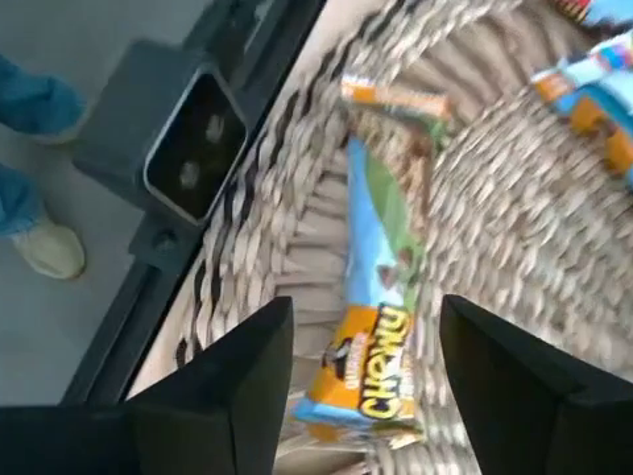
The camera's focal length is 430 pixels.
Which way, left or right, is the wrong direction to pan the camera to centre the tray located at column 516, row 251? left
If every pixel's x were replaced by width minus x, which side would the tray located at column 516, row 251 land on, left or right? left
